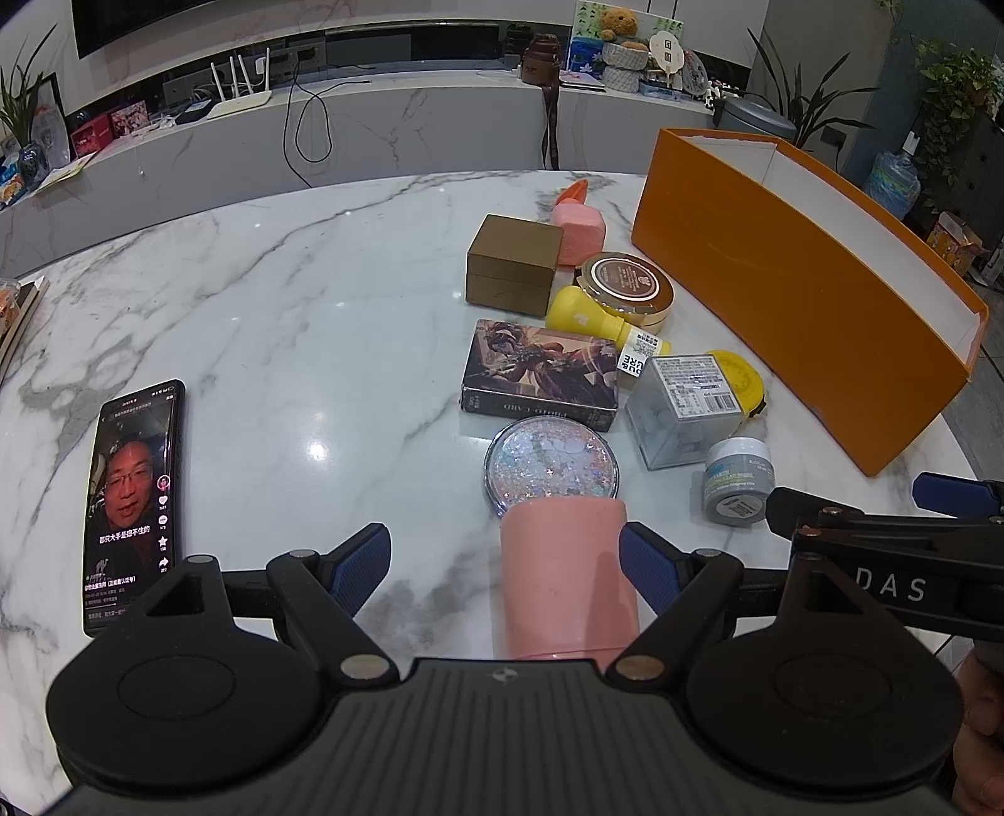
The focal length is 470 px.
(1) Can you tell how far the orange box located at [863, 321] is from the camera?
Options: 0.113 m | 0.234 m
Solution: 0.234 m
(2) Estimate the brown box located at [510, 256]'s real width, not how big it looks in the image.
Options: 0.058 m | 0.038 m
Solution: 0.058 m
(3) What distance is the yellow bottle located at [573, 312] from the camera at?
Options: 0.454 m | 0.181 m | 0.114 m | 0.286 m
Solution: 0.286 m
